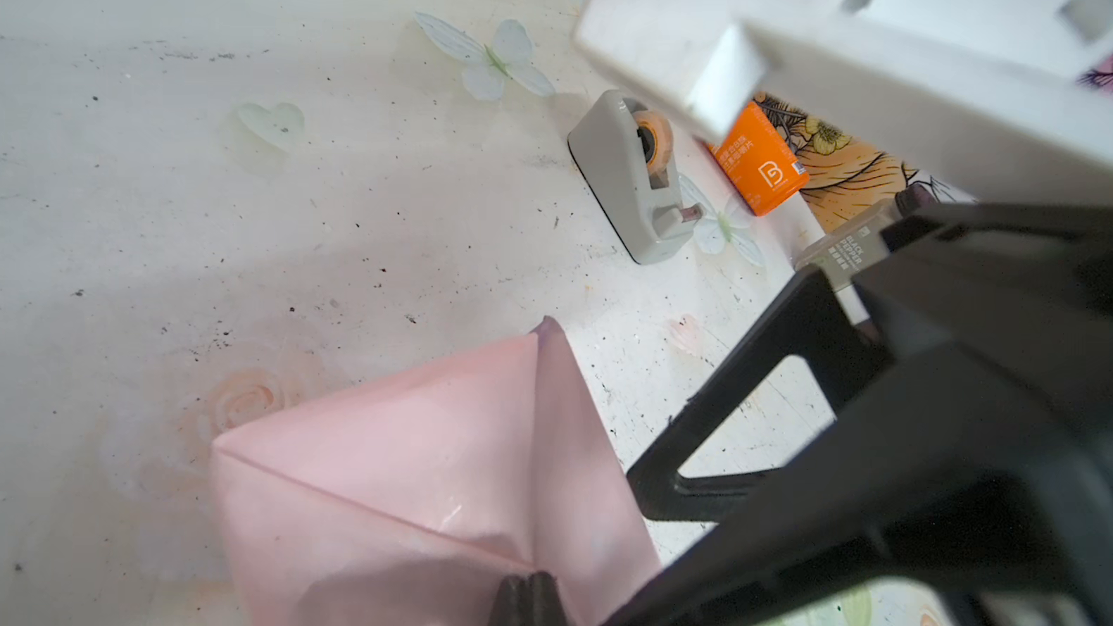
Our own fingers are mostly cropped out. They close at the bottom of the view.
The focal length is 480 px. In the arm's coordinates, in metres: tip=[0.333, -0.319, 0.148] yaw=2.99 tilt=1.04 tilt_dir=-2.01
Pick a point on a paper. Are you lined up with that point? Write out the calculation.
Paper: at (427, 513)
Where the gripper would land if lowered straight down: (385, 616)
Gap right in the picture: about -0.019 m (as if seen from straight overhead; perspective puts the point's pixel right of the landing spot)
Gap up in the picture: about 0.017 m
Picture right, in the arm's axes = (cos(yaw), sin(yaw)) = (cos(2.99), sin(2.99)) = (-0.989, 0.151)
Picture up, in the arm's axes = (-sin(yaw), cos(yaw)) = (-0.151, -0.989)
Move = gap right * picture right + gap up * picture up = -0.019 * (-0.989, 0.151) + 0.017 * (-0.151, -0.989) = (0.016, -0.020) m
New position = tip + move = (0.333, -0.319) + (0.016, -0.020) = (0.349, -0.339) m
Distance to move = sqrt(0.016^2 + (-0.020)^2) = 0.026 m
Lined up (within 0.02 m)? 0.026 >= 0.02, so no
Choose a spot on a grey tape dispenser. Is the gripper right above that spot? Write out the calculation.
Grey tape dispenser: at (638, 175)
Where the gripper would land if lowered straight down: (385, 616)
Gap right in the picture: about 0.137 m
Gap up in the picture: about 0.260 m
Picture right, in the arm's axes = (cos(yaw), sin(yaw)) = (cos(2.99), sin(2.99)) = (-0.989, 0.151)
Picture up, in the arm's axes = (-sin(yaw), cos(yaw)) = (-0.151, -0.989)
Move = gap right * picture right + gap up * picture up = 0.137 * (-0.989, 0.151) + 0.260 * (-0.151, -0.989) = (-0.175, -0.236) m
New position = tip + move = (0.333, -0.319) + (-0.175, -0.236) = (0.158, -0.555) m
Distance to move = sqrt((-0.175)^2 + (-0.236)^2) = 0.294 m
Lined up (within 0.02 m)? 0.294 >= 0.02, so no
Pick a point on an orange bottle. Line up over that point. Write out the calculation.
Orange bottle: at (758, 161)
Where the gripper would land if lowered straight down: (385, 616)
Gap right in the picture: about 0.282 m
Gap up in the picture: about 0.338 m
Picture right, in the arm's axes = (cos(yaw), sin(yaw)) = (cos(2.99), sin(2.99)) = (-0.989, 0.151)
Picture up, in the arm's axes = (-sin(yaw), cos(yaw)) = (-0.151, -0.989)
Move = gap right * picture right + gap up * picture up = 0.282 * (-0.989, 0.151) + 0.338 * (-0.151, -0.989) = (-0.330, -0.292) m
New position = tip + move = (0.333, -0.319) + (-0.330, -0.292) = (0.003, -0.611) m
Distance to move = sqrt((-0.330)^2 + (-0.292)^2) = 0.441 m
Already lined up (within 0.02 m)? 0.441 >= 0.02, so no
